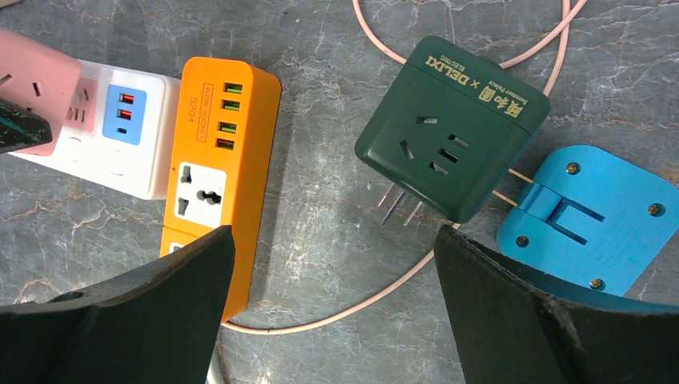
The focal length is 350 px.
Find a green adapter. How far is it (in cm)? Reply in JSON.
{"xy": [458, 118], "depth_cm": 13.0}
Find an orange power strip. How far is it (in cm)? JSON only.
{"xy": [230, 94], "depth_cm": 19.1}
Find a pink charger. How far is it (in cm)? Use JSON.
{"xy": [38, 71], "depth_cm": 18.1}
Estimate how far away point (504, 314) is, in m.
0.087
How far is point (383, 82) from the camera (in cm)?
19.5
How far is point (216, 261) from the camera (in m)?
0.125
